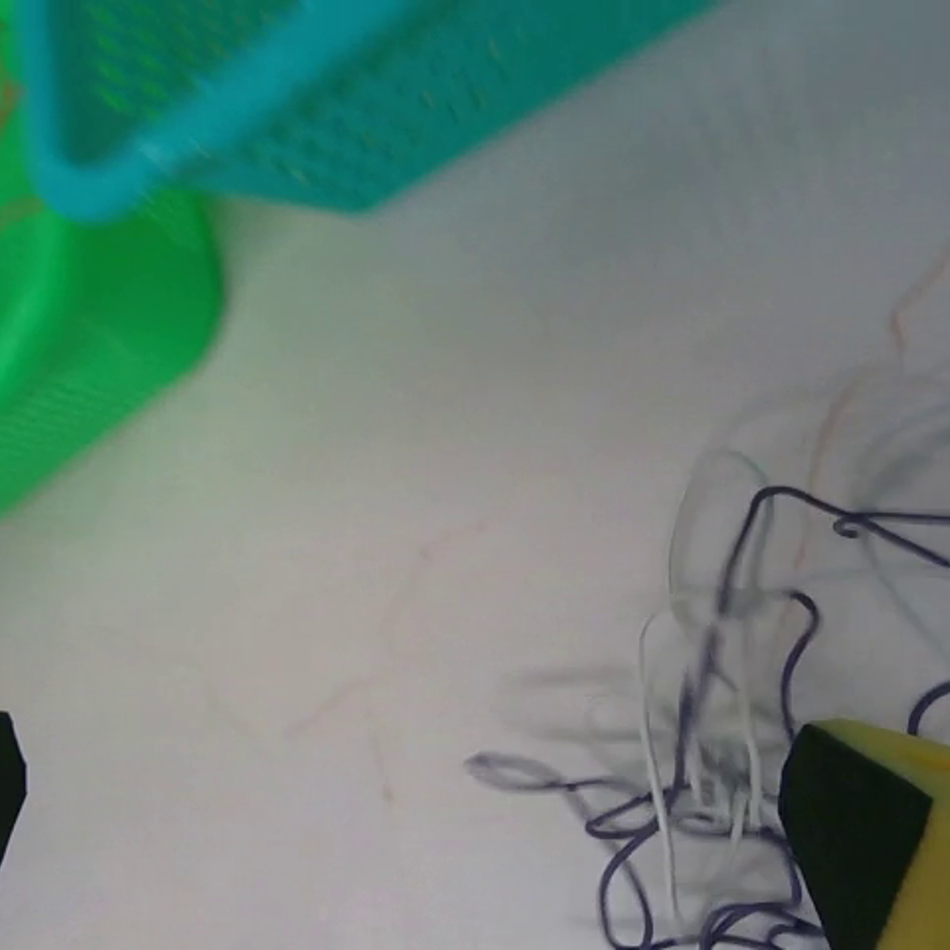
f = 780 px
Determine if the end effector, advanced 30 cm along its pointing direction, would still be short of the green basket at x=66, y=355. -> nope
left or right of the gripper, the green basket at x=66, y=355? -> To bring the tool in line with the green basket at x=66, y=355, nudge it left.
